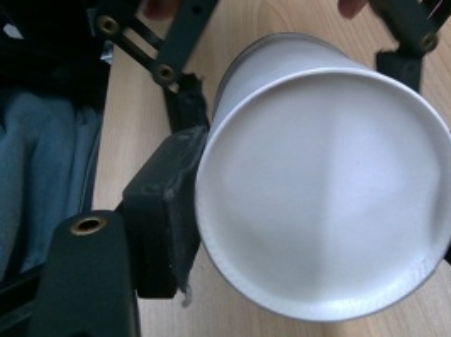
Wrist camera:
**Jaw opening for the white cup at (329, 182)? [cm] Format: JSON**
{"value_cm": 5.6}

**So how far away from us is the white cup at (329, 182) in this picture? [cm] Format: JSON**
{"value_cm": 7.9}

